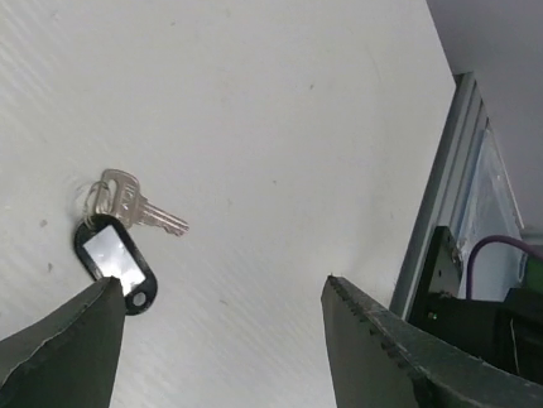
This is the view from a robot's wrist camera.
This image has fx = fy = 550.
If the end effector travels 9.5 centimetres straight along where it's pointed, does it stop short of the black tag seen at <116, 260>? Yes or no?
No
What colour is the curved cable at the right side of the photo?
The cable is purple.
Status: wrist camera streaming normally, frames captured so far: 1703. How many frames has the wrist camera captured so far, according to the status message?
1703 frames
Do we move right or left to line up with the black tag seen at <116, 260>?
left
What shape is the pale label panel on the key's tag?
Roughly rectangular
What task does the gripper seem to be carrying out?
Picking up a tagged key
